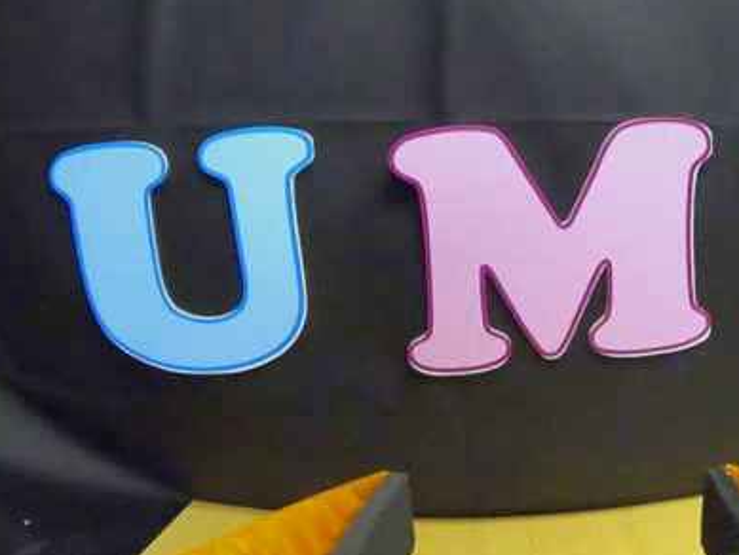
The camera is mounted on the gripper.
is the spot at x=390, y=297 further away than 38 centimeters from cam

Yes.

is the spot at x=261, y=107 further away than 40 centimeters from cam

Yes.

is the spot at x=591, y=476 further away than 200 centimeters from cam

No.

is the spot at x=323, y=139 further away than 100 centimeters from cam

No.

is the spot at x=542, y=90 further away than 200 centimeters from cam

No.

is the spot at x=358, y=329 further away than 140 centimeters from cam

No.

